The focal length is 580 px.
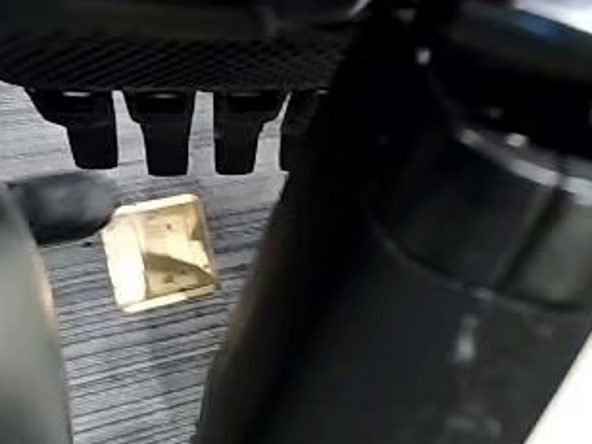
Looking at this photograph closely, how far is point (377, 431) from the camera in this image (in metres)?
0.06

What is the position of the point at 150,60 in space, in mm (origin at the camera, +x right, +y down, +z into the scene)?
(-20, -22, 78)

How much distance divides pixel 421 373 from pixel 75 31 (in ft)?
0.18

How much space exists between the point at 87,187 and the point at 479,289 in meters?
0.59

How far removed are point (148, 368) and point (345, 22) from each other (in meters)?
0.59

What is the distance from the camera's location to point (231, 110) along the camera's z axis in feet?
0.40

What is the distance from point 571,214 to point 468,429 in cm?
2.4

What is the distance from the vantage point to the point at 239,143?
0.469 feet

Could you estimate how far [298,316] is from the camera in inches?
2.37

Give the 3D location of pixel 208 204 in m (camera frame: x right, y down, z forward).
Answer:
(-0.099, -0.019, 0.655)

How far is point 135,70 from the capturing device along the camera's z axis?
8.2 cm

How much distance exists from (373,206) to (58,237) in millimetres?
586

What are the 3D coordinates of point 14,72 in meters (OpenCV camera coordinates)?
(-0.042, -0.022, 0.083)

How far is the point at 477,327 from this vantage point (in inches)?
2.17

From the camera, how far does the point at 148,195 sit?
63.1cm

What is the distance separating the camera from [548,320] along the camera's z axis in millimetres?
56

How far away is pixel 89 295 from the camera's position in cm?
58.8
